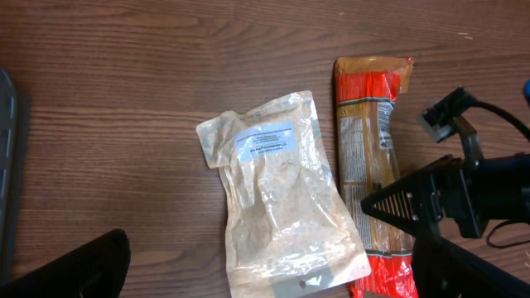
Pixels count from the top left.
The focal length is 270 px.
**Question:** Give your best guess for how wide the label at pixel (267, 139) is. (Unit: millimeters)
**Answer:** 33

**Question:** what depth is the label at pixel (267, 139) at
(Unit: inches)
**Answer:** 12.1

